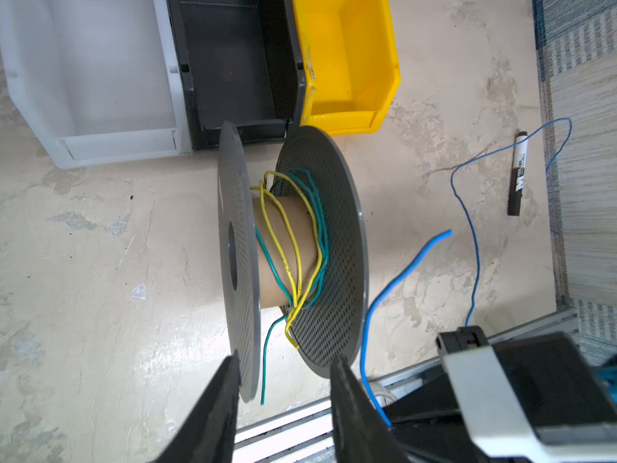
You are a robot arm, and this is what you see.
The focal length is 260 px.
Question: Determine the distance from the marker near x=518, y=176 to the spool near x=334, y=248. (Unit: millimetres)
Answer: 485

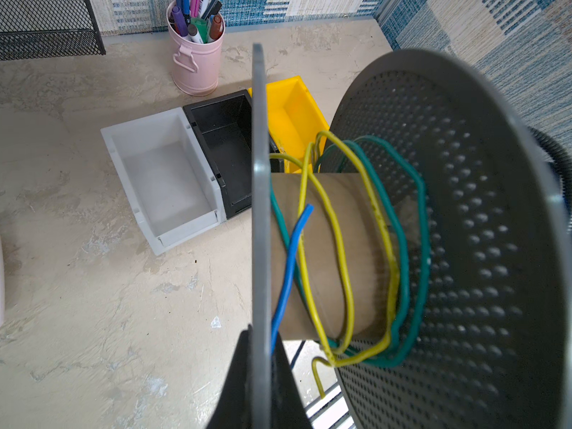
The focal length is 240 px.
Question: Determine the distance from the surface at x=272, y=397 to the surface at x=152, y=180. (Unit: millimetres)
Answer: 415

